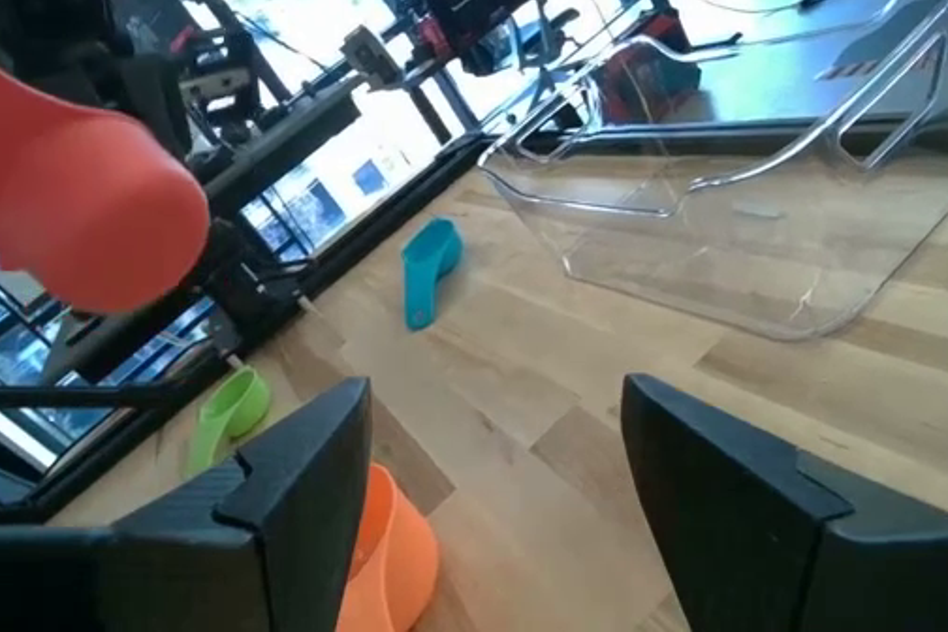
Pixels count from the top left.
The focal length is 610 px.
**Question:** how far left-right is the orange cup relative to the hand
I need it in cm.
**Answer:** left by 3 centimetres

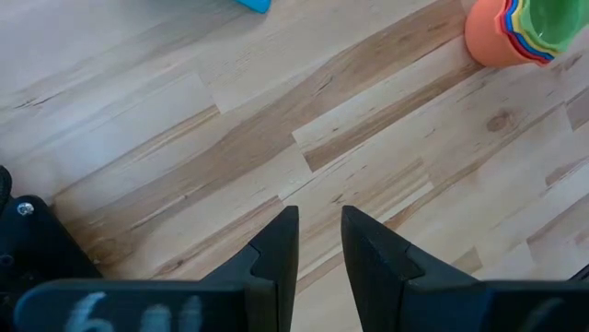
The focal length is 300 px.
**Question:** how far left-right is the orange cup relative to the hand
I need it in cm.
**Answer:** right by 18 centimetres

